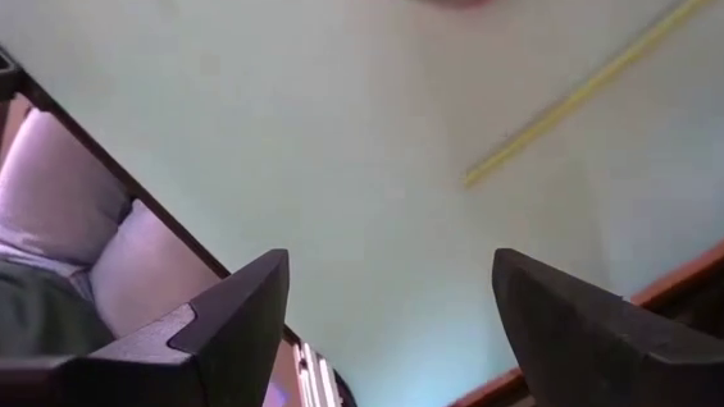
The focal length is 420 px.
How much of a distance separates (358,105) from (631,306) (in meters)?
0.181

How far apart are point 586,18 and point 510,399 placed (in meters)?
0.205

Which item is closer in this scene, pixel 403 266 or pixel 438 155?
pixel 438 155

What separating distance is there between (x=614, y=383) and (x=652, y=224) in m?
0.161

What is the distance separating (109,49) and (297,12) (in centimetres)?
14.9

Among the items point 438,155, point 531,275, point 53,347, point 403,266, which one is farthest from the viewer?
point 53,347

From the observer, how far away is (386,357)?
28.5 cm

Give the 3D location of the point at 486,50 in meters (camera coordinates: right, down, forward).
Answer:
(0.060, -0.073, 0.198)

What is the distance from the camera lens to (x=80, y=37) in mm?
288

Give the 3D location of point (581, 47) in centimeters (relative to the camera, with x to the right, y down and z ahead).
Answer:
(9.8, -6.9, 18.3)

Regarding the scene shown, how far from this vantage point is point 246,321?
73mm

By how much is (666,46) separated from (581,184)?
0.221ft

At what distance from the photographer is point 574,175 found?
202 mm

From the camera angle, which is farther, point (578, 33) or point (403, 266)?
point (403, 266)

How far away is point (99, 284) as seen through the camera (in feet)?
2.160

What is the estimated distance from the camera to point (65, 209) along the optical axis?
25.68 inches

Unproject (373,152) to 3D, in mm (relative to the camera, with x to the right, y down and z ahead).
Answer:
(7, -29, 238)

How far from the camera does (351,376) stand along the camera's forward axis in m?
0.303

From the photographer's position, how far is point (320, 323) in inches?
11.72

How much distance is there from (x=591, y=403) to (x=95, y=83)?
0.345m

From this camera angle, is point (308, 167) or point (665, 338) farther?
point (308, 167)

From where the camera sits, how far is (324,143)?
0.247 metres

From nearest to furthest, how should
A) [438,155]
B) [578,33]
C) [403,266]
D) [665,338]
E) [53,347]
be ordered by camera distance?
[665,338], [578,33], [438,155], [403,266], [53,347]
